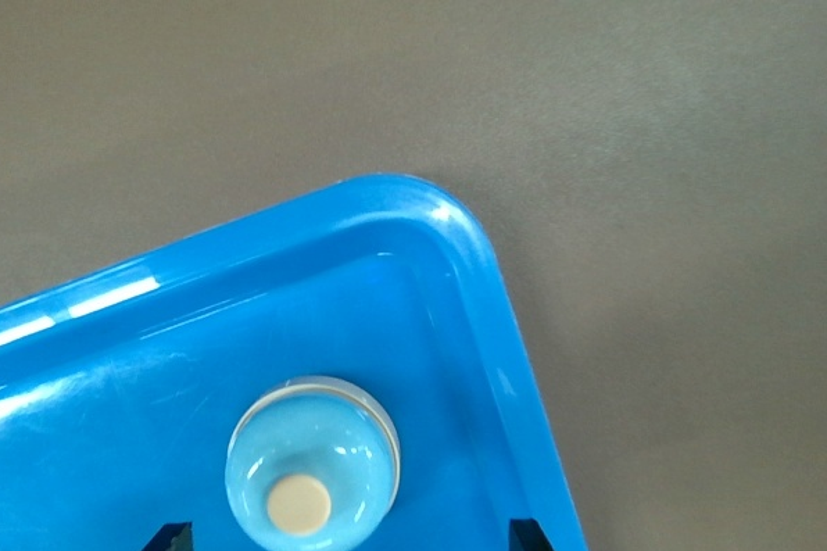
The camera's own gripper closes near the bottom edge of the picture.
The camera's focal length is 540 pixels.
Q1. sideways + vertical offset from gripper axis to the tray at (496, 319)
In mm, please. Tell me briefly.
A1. Move 45 millimetres right and 64 millimetres up.

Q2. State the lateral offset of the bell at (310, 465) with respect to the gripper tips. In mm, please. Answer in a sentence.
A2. In the left-right direction, the bell at (310, 465) is displaced from the claw by 13 millimetres left.

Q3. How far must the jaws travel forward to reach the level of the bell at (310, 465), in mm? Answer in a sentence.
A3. Moving straight along its axis, the tool tip reaches the level of the bell at (310, 465) after 6 millimetres.

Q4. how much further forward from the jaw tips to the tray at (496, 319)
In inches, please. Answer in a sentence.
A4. Along the gripper's pointing direction, the tray at (496, 319) lies ahead of the fingertips by 0.4 inches.

